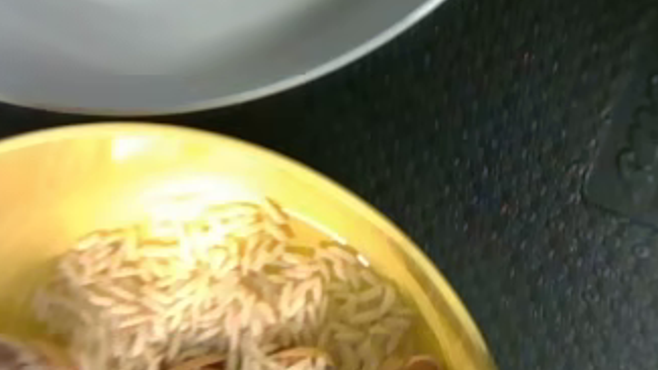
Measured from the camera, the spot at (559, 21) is 135 millimetres away.
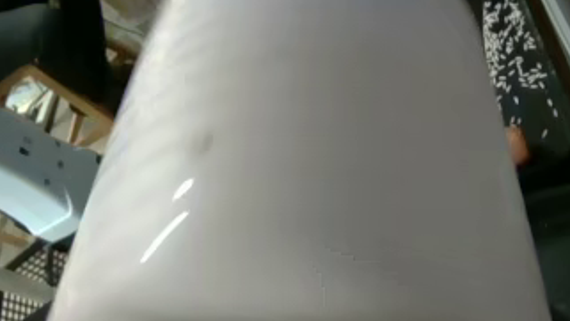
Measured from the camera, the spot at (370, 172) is 72 millimetres away.
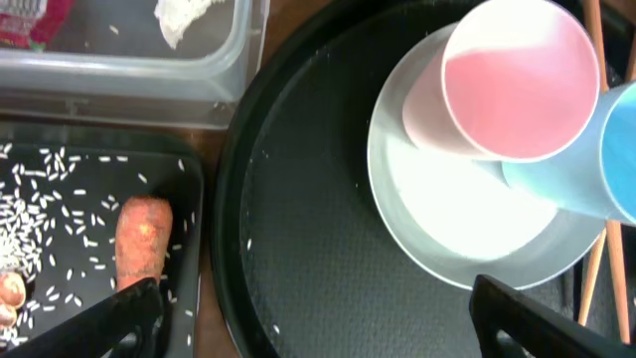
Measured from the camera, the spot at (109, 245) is 214 millimetres away.
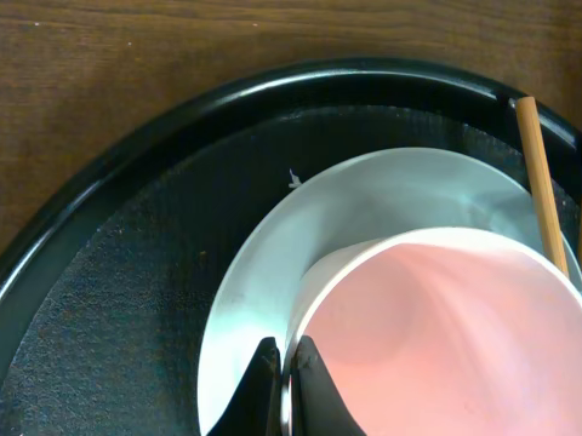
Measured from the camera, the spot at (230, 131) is 170 millimetres away.
